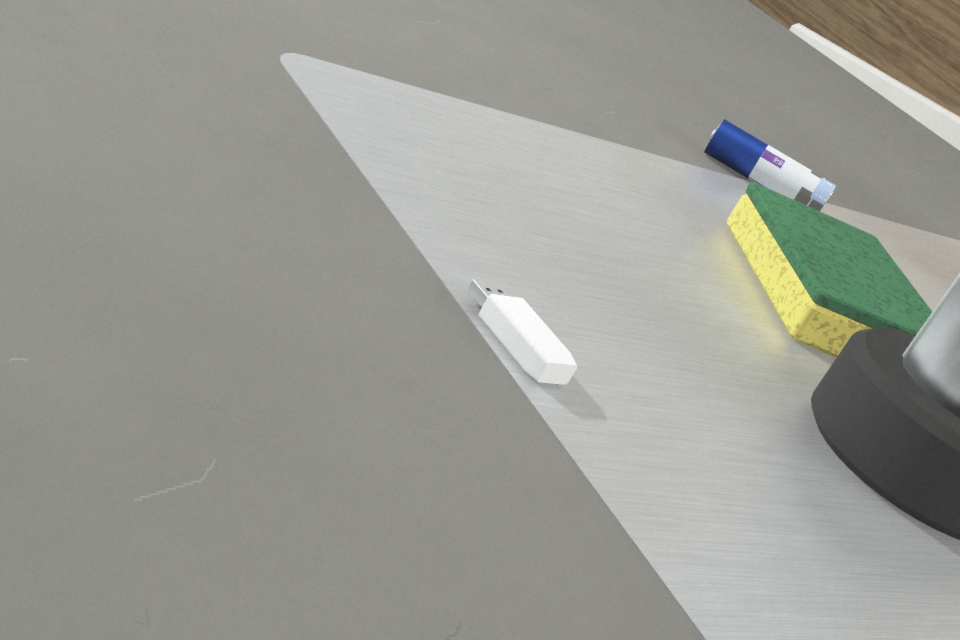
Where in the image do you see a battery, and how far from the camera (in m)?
(767, 166), 0.804 m

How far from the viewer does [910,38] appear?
386.5cm

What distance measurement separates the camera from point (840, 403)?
1.783 ft

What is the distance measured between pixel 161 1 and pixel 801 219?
0.303 m

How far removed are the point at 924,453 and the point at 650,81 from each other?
43.5 cm

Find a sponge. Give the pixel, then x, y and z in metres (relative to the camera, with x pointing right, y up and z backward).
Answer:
(822, 272), at (0.146, 0.020, -0.642)

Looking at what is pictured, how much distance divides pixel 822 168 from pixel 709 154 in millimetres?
138

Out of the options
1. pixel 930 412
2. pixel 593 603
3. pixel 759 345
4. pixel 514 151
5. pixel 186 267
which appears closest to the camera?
pixel 593 603

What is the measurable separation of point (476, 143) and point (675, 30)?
1.526ft

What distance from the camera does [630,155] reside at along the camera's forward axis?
749mm

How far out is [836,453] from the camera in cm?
54.4

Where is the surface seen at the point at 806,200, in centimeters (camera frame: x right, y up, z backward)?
(17.4, 6.4, -80.2)

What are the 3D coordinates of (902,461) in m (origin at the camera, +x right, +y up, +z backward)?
(0.147, -0.049, -0.522)

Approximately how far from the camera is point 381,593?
0.347 m

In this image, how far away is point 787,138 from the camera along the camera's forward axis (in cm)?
95.0

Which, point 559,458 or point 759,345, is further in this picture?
point 759,345

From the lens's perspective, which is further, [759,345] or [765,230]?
[765,230]

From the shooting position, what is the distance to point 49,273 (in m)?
0.398

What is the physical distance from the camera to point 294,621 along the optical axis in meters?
0.324
